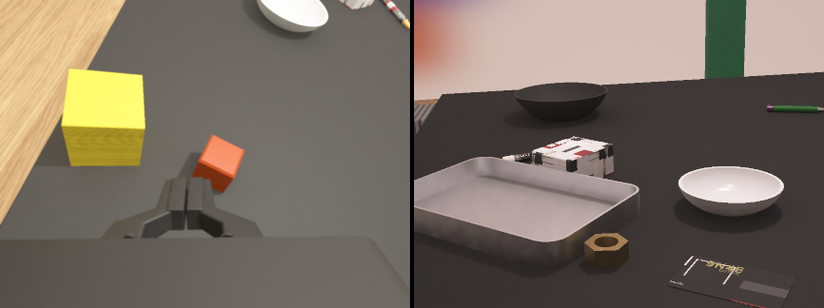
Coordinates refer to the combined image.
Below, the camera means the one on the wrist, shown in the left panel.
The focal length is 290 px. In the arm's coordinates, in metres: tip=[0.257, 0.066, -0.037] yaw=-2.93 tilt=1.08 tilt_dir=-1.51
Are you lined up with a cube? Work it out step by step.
Cube: pixel (218, 163)
Where the gripper would land if it went straight down: (172, 220)
Gap right in the picture ≈ 0.027 m
Gap up in the picture ≈ 0.035 m
Picture right, in the arm's axes = (cos(yaw), sin(yaw)) = (cos(-2.93), sin(-2.93)) = (-0.978, -0.210)
Picture up, in the arm's axes = (-sin(yaw), cos(yaw)) = (0.210, -0.978)
Move = gap right × picture right + gap up × picture up = 0.027 × (-0.978, -0.210) + 0.035 × (0.210, -0.978) = (-0.019, -0.040) m
Target = tip + move = (0.257, 0.066) + (-0.019, -0.040) = (0.238, 0.026) m
Length of the move = √((-0.019)² + (-0.040)²) = 0.044 m
Lined up (within 0.02 m)? 0.044 ≥ 0.02, so no
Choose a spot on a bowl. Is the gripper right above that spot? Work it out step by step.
Bowl: pixel (295, 13)
Where the gripper would land if it went straight down: (172, 220)
Gap right in the picture ≈ 0.159 m
Gap up in the picture ≈ 0.320 m
Picture right, in the arm's axes = (cos(yaw), sin(yaw)) = (cos(-2.93), sin(-2.93)) = (-0.978, -0.210)
Picture up, in the arm's axes = (-sin(yaw), cos(yaw)) = (0.210, -0.978)
Move = gap right × picture right + gap up × picture up = 0.159 × (-0.978, -0.210) + 0.320 × (0.210, -0.978) = (-0.088, -0.346) m
Target = tip + move = (0.257, 0.066) + (-0.088, -0.346) = (0.169, -0.280) m
Length of the move = √((-0.088)² + (-0.346)²) = 0.357 m
Lined up (within 0.02 m)? 0.357 ≥ 0.02, so no
